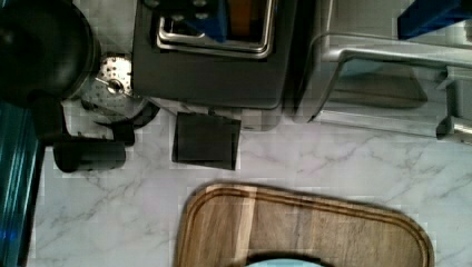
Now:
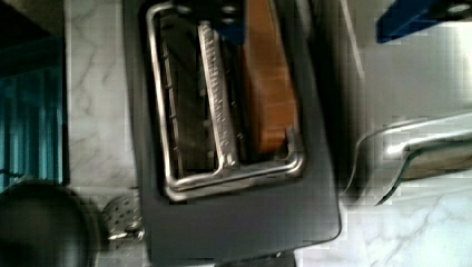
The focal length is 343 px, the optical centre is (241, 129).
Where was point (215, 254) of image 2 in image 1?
[180, 95]
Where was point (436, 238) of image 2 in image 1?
[355, 167]
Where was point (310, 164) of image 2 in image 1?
[273, 50]
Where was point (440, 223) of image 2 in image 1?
[363, 157]
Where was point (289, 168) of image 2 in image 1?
[257, 52]
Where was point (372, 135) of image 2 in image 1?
[325, 35]
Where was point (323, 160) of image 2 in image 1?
[284, 51]
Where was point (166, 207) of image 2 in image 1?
[152, 50]
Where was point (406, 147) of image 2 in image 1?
[345, 51]
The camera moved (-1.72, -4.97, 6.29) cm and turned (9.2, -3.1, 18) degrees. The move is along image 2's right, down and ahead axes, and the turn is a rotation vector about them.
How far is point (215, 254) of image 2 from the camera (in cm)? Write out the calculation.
Same point in image 1: (180, 95)
Lens distortion: small
Without the rotation = (180, 95) rotated by (-9.2, 3.1, -18) degrees = (200, 167)
Disparity in y = 167 - 254 = -87 px
Pixels from centre = 167 - 129 = 38 px
Depth = (focal length * move down - pixels from centre * move ahead) / disparity = (343 * (-4.97) - 38 * 6.29) / (-87) = (-1704.71 - 239.02) / (-87) = -1943.73 / (-87) = 22.3 cm
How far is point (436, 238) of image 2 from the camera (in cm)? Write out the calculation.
Same point in image 1: (355, 167)
Lens distortion: small
Without the rotation = (355, 167) rotated by (-9.2, 3.1, -18) degrees = (394, 182)
Disparity in y = 182 - 238 = -56 px
Pixels from centre = 182 - 129 = 53 px
Depth = (focal length * move down - pixels from centre * move ahead) / disparity = (343 * (-4.97) - 53 * 6.29) / (-56) = (-1704.71 - 333.37) / (-56) = -2038.08 / (-56) = 36.4 cm
